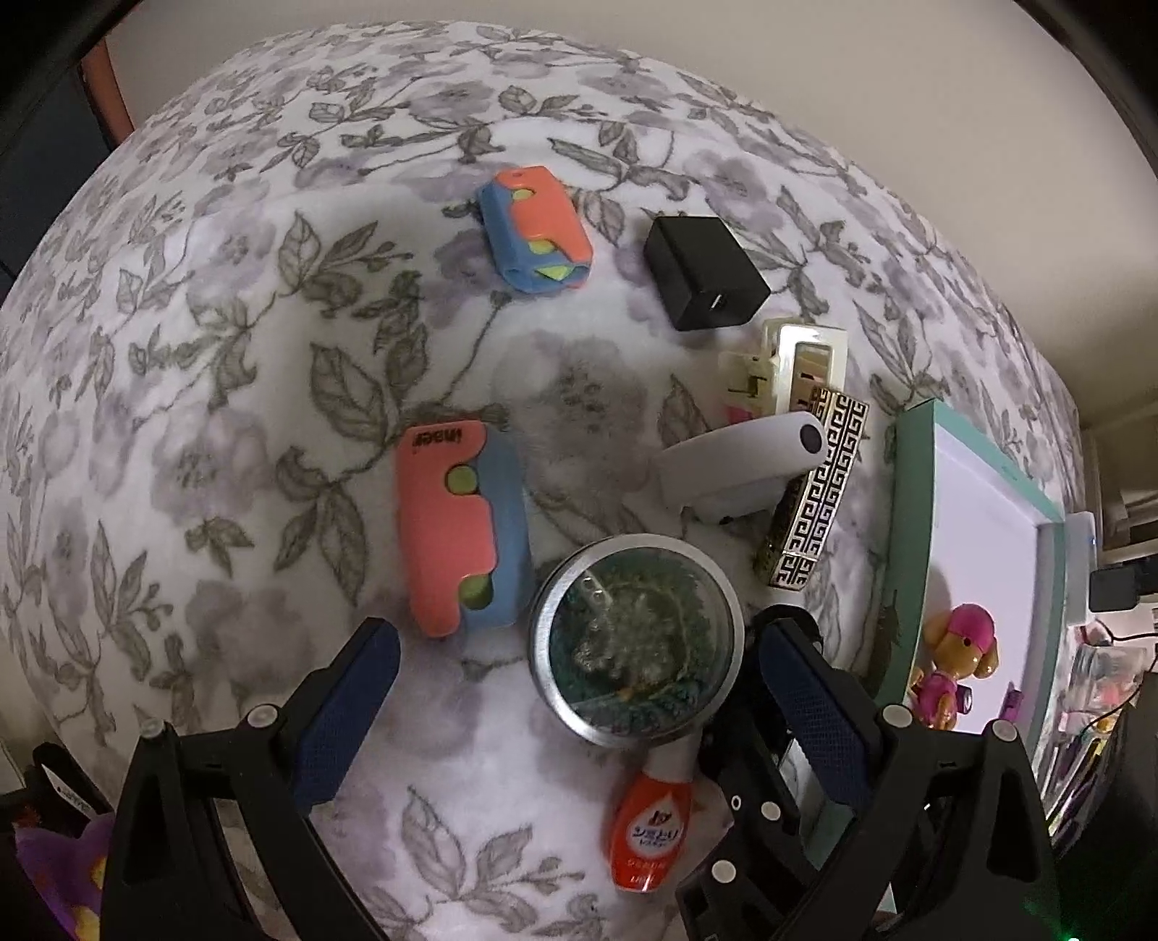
- From the camera, how far is the coral-and-blue block at [460, 529]? In metres, please.
= 0.138
- How much is the width of the coral-and-blue block at [460, 529]? In metres, please.
= 0.043
- The length of the coral-and-blue block at [460, 529] is what? In metres, please.
= 0.068
- I'd like the distance from the camera to the black cube at [703, 272]. In metres, please.
= 0.164
- From where the camera stands, is the flowered cloth at [218, 406] or the orange bottle at [648, 833] closer?
= orange bottle
